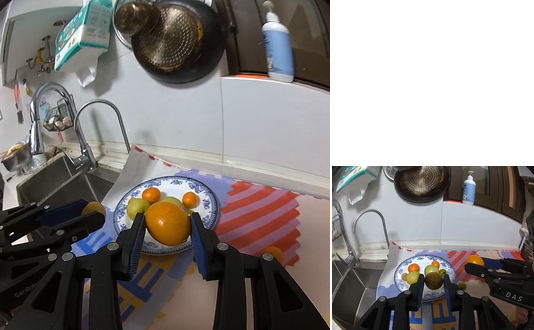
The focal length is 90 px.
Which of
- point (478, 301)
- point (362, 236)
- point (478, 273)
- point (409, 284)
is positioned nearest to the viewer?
point (478, 301)

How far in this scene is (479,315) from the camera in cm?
5.1

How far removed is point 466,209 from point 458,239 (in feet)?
0.537

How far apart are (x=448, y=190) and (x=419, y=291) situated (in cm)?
44.6

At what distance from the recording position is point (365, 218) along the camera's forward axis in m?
0.322

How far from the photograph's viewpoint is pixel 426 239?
0.416 metres

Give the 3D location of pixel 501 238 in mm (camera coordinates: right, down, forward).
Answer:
(445, -76, 425)

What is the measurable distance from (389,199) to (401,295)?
0.387m

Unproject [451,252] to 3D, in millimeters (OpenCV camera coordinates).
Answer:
(92, 20, 424)

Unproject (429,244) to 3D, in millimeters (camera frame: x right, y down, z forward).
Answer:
(-15, -18, 417)

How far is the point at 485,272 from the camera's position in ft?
0.332

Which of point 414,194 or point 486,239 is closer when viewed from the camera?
point 414,194

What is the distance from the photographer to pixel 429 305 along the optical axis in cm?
19.6

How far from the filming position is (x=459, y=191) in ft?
1.169

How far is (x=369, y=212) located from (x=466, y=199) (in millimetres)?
473

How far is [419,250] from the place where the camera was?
16.55 inches

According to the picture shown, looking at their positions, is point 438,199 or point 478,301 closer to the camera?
point 478,301

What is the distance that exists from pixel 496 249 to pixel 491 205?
0.279 m

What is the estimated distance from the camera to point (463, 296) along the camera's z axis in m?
0.066

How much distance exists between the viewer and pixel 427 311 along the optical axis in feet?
0.593

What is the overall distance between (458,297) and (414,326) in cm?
17.6

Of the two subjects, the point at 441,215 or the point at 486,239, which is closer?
the point at 441,215

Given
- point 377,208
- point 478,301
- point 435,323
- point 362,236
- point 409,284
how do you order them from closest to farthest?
point 478,301 → point 435,323 → point 409,284 → point 377,208 → point 362,236
